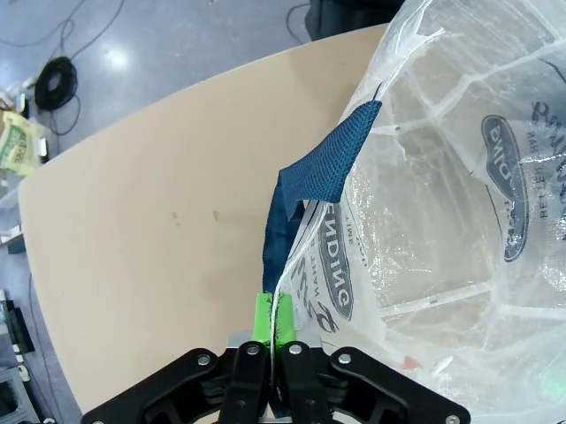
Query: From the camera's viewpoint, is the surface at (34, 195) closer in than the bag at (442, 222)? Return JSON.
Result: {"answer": false}
